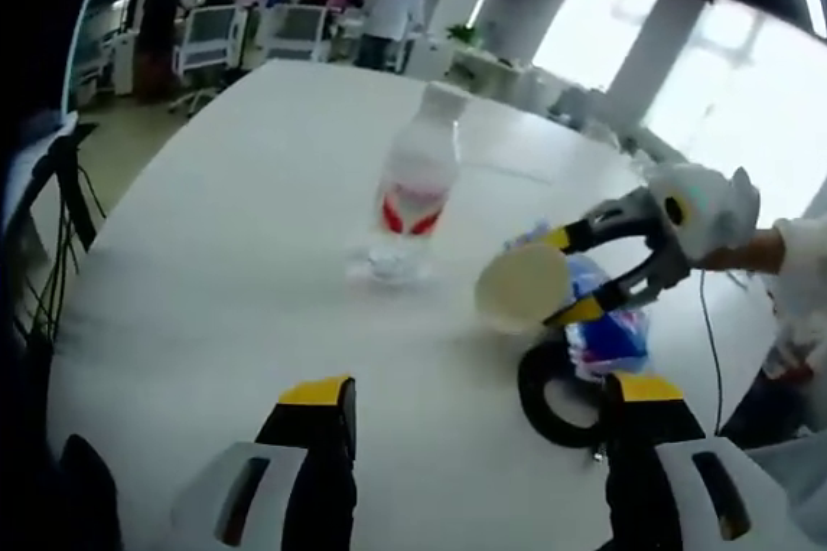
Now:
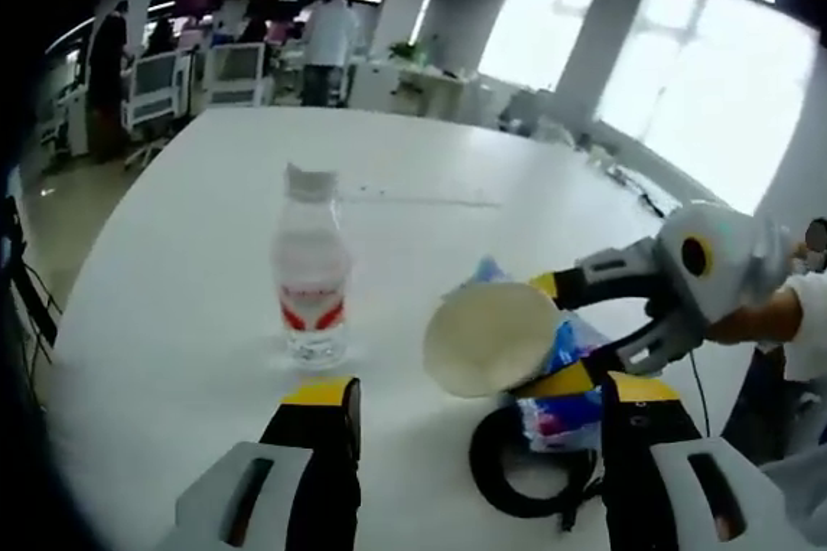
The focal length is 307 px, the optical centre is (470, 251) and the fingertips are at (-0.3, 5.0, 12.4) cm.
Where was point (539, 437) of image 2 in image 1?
[582, 364]
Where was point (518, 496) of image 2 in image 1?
[557, 419]
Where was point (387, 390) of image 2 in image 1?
[449, 308]
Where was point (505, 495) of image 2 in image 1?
[545, 419]
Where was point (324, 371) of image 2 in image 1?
[394, 285]
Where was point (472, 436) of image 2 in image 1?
[521, 358]
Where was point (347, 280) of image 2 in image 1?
[448, 193]
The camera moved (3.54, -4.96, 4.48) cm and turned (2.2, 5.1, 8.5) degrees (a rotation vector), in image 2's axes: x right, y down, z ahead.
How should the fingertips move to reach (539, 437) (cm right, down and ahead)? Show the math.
In image 1: (582, 364)
Lens distortion: too large to triangulate
Depth: about 19.8 cm
Right of the camera: about 5.2 cm
Down from the camera: about 14.1 cm
From the fingertips = (right, down, depth) - fingertips = (5.2, 14.1, 19.8) - (-0.3, 5.0, 12.4) = (5.5, 9.1, 7.4) cm
Would the fingertips close on that exact spot? no
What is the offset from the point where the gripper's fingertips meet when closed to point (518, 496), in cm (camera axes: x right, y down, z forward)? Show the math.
In image 1: (557, 419)
Lens distortion: too large to triangulate
Depth: about 18.0 cm
Right of the camera: about 3.8 cm
Down from the camera: about 19.1 cm
From the fingertips = (right, down, depth) - fingertips = (3.8, 19.1, 18.0) - (-0.3, 5.0, 12.4) = (4.1, 14.1, 5.6) cm
Would the fingertips close on that exact spot? no
